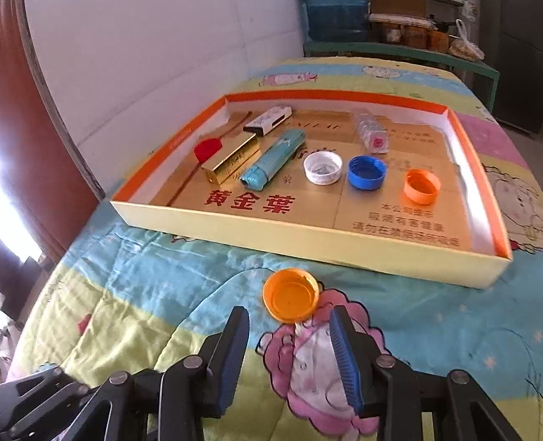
Input: distance camera the surface at (x=251, y=34)
Output: From where the picture was taken, the surface at (x=251, y=34) is about 20.2 inches away.
Input: The surface at (x=364, y=326) — depth?
Output: The camera's distance to the surface at (x=364, y=326) comes out to 4.7 inches.
Input: Camera-to-surface at (x=115, y=188) range?
Output: The surface at (x=115, y=188) is at a depth of 10.9 inches.
Input: Say whether the surface at (x=162, y=321) sits closer to the lens than the surface at (x=371, y=90) does.
Output: yes
Input: which is deeper the surface at (x=263, y=207) or the surface at (x=398, y=212)
Output: Looking at the surface at (x=263, y=207) and the surface at (x=398, y=212), the one further back is the surface at (x=263, y=207).
